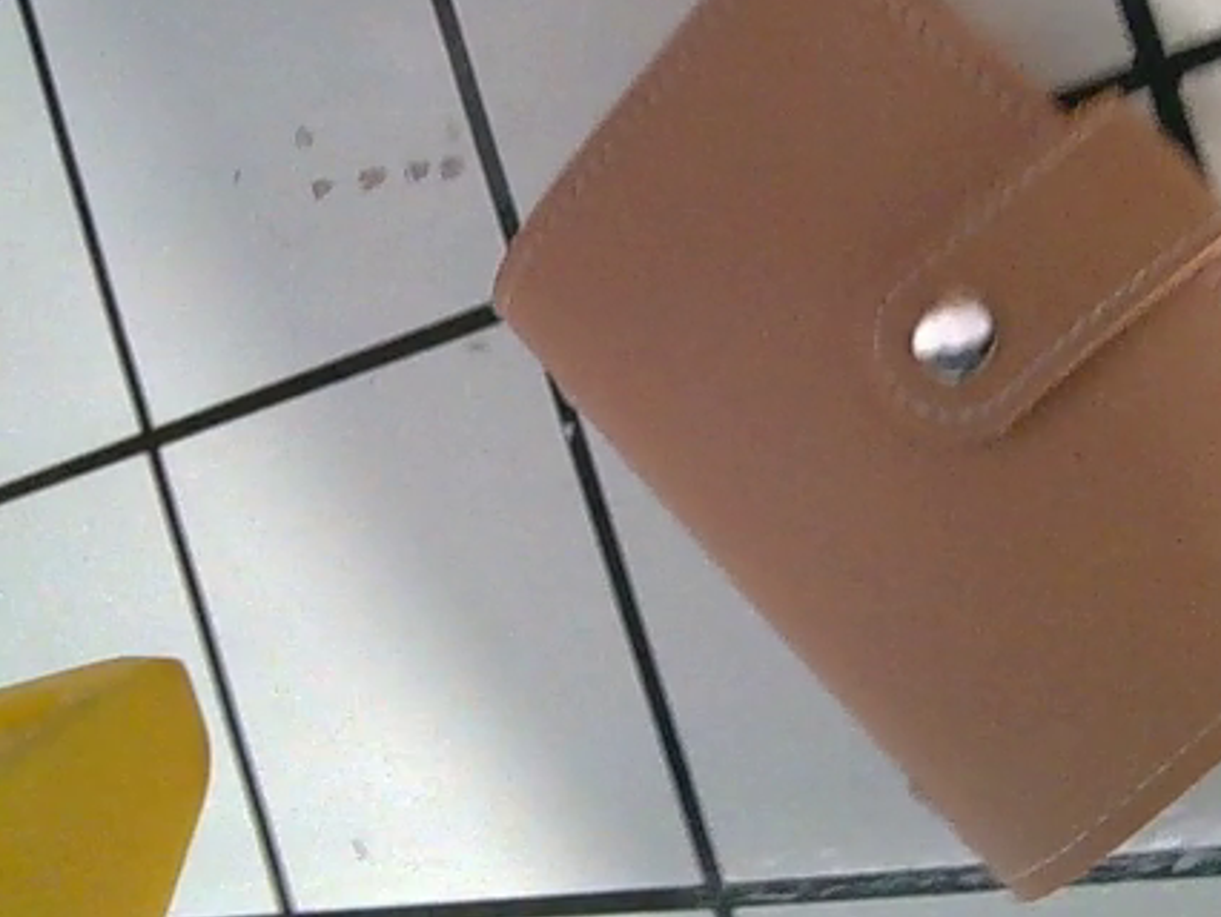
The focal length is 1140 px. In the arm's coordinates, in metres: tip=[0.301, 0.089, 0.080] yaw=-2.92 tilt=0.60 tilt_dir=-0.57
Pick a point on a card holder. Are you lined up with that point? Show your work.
Card holder: pixel (998, 399)
Where the gripper would land if lowered vertically: (926, 554)
Offset right in the picture ≈ 0.010 m
Offset up in the picture ≈ 0.020 m
Picture right, in the arm's axes = (cos(yaw), sin(yaw)) = (cos(-2.92), sin(-2.92)) = (-0.976, -0.220)
Picture up, in the arm's axes = (-sin(yaw), cos(yaw)) = (0.220, -0.976)
Move = offset right × picture right + offset up × picture up = 0.010 × (-0.976, -0.220) + 0.020 × (0.220, -0.976) = (-0.005, -0.022) m
Goal = tip + move = (0.301, 0.089) + (-0.005, -0.022) = (0.296, 0.067) m
Length of the move = √((-0.005)² + (-0.022)²) = 0.023 m
Lined up (within 0.02 m)? 0.023 ≥ 0.02, so no
